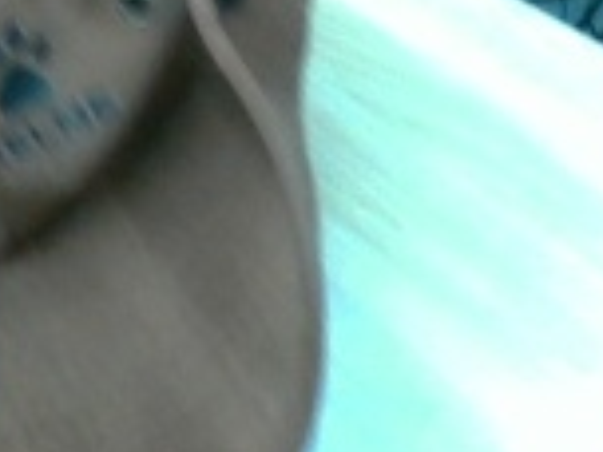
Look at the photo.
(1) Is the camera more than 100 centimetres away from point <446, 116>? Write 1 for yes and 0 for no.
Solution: 0
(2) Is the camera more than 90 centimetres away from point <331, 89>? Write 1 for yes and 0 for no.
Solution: 0
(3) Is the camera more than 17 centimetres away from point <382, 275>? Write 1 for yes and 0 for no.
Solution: 1
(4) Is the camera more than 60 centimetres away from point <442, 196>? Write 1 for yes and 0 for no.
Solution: 0
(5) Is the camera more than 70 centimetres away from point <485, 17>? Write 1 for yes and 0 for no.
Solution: 0
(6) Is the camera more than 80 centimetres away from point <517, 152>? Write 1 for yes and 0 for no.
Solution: 0
